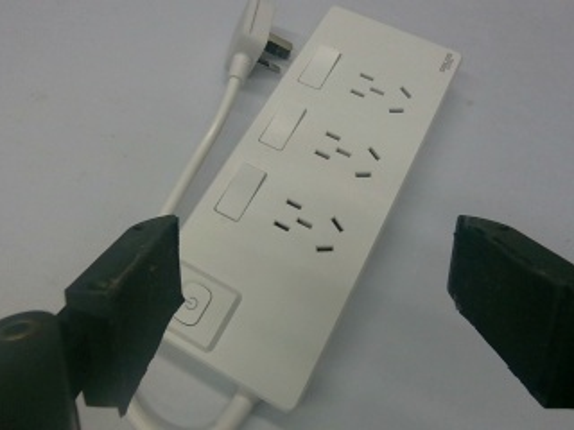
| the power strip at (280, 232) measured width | 3.3 inches |
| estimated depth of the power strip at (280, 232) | 7.3 inches |
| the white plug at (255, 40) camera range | 8.7 inches |
